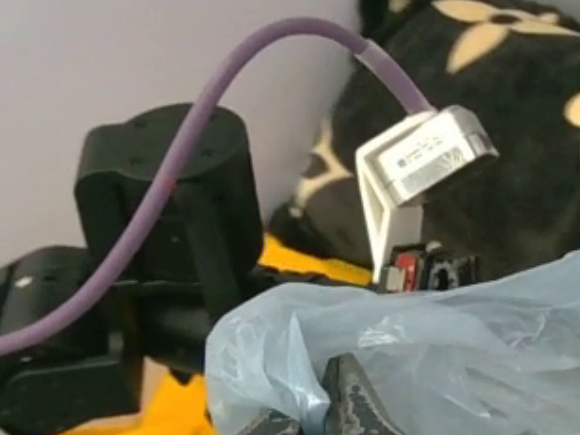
(1) Between the spot at <2, 260> and the spot at <577, 51>, how far is it? I need it in metres.
Solution: 0.565 m
(2) Next, the distance between the spot at <518, 149> and the spot at <539, 80>. I need it in metres.
Solution: 0.072 m
(3) What distance is the spot at <298, 64> from the camera at? I need it in metres.
Solution: 0.890 m
(4) The spot at <42, 289> — depth? I need it in metres.
Solution: 0.371 m
(5) What's the distance from my viewpoint to the spot at <539, 80>? I need it in metres.
Solution: 0.735 m
(6) I want to know how far the spot at <298, 64> is from the spot at <42, 289>. I need it in metres.
Solution: 0.568 m
